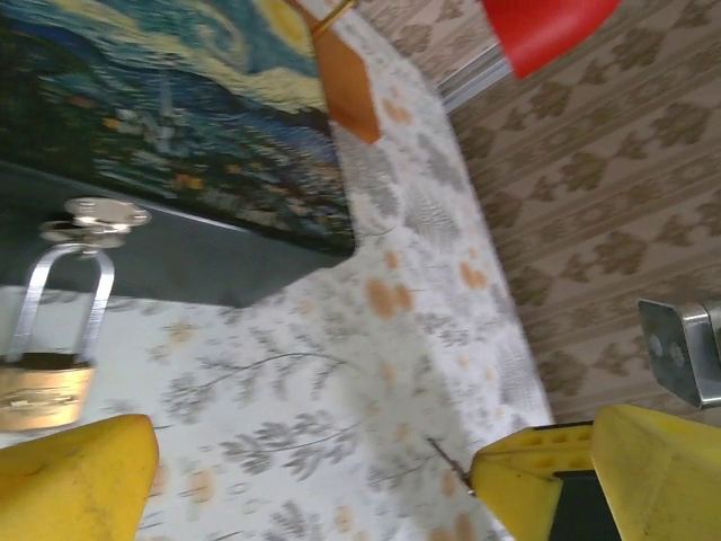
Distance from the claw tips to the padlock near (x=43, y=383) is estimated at 13.0 cm.
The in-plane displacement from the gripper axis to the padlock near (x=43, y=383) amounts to 11.5 cm left and 3.1 cm down.
